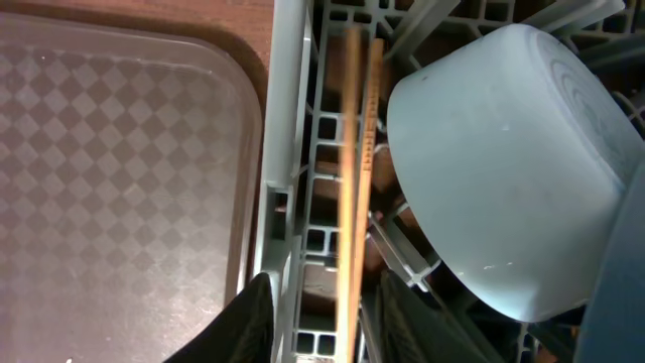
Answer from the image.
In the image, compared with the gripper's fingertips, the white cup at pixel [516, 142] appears higher.
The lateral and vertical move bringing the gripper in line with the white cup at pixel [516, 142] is 5.8 centimeters right and 4.1 centimeters up.
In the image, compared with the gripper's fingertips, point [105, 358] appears lower.
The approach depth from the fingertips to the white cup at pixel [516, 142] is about 2.1 centimeters.
